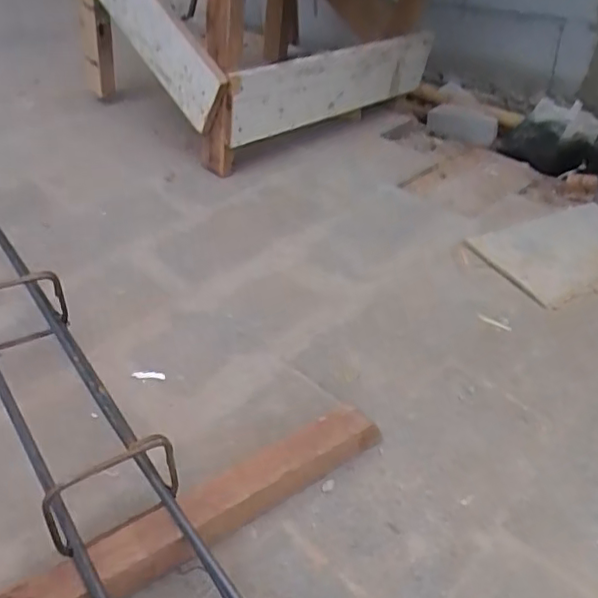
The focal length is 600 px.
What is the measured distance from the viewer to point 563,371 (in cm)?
73.3

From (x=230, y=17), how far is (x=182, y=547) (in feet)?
2.525

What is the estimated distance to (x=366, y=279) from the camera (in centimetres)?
83.9

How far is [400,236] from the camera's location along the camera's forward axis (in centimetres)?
94.0

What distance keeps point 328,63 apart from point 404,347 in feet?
1.954

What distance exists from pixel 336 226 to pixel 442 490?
470mm

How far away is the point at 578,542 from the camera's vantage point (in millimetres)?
562

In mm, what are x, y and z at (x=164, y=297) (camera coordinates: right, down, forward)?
(-176, -2, 785)

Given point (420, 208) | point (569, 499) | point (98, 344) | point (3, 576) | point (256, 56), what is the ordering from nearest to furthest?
point (3, 576) → point (569, 499) → point (98, 344) → point (420, 208) → point (256, 56)

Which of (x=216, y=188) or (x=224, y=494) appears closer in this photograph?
(x=224, y=494)

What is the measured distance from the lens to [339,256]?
86.3 centimetres

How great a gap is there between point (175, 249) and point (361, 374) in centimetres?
34.5

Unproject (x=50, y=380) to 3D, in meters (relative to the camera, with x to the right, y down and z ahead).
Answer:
(-0.279, 0.092, 0.675)

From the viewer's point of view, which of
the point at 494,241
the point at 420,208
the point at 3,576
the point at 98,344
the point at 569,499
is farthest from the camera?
the point at 420,208

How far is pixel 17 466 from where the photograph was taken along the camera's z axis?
57.4 centimetres

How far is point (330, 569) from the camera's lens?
530 millimetres

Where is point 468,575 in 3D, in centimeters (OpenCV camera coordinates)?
(15.1, 24.6, 53.4)

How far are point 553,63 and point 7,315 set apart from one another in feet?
5.230

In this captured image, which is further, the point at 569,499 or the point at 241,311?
the point at 241,311

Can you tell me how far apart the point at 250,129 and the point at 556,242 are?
0.524m

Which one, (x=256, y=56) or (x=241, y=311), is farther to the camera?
(x=256, y=56)

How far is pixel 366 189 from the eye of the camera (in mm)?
1037

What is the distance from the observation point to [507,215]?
1020 millimetres
